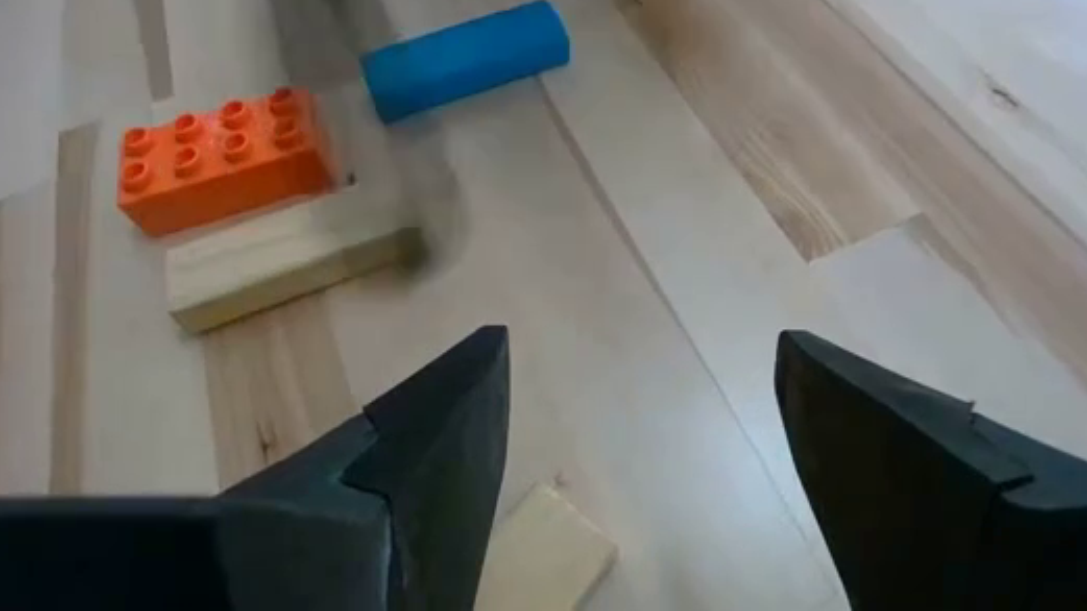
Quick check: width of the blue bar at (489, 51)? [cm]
2.7
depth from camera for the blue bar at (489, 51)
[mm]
250
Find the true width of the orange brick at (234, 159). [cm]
3.6
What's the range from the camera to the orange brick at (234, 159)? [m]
0.216
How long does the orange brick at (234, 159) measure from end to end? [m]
0.064
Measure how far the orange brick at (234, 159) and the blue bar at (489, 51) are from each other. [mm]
95
